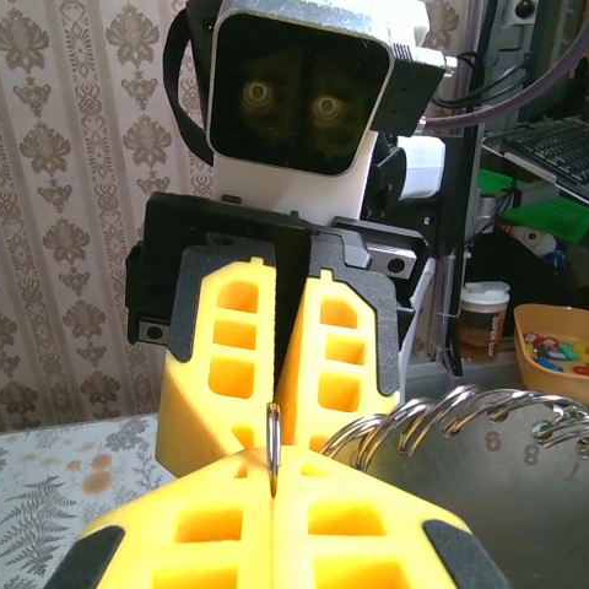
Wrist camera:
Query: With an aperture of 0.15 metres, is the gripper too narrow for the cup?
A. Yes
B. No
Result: B. No
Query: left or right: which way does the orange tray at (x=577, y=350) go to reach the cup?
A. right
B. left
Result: B. left
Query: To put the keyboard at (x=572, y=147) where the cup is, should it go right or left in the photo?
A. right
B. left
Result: B. left
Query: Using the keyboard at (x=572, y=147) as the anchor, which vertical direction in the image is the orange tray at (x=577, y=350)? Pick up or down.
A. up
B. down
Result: B. down
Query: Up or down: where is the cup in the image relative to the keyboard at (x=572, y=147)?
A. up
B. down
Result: B. down
